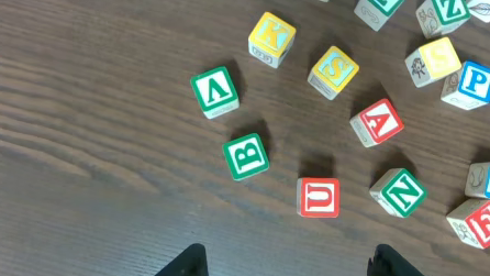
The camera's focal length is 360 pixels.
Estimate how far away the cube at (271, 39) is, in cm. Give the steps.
True span ≈ 3.8 cm
Opposite edges: (259, 59), (283, 21)
Span in pixels = √((283 − 259)² + (59 − 21)²) = 45 px
Depth = focal length × true span / span in pixels = 360 × 3.8 / 45 = 30.4 cm
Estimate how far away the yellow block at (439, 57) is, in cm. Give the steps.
True span ≈ 3.0 cm
Opposite edges: (433, 42), (447, 74)
Span in pixels = √((447 − 433)² + (74 − 42)²) = 35 px
Depth = focal length × true span / span in pixels = 360 × 3.0 / 35 = 30.9 cm
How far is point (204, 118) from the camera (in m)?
0.312
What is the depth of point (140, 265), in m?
0.292
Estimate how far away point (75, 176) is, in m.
0.297
